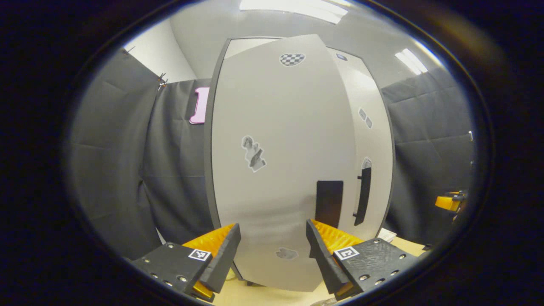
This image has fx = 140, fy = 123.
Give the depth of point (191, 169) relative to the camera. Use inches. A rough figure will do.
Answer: 28 in
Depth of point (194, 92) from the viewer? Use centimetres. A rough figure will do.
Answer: 77 cm
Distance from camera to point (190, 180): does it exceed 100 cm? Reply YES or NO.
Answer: NO
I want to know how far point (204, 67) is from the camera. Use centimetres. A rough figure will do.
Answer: 165 cm
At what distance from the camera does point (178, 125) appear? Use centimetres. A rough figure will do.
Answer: 72 cm
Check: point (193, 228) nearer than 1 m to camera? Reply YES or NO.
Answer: YES
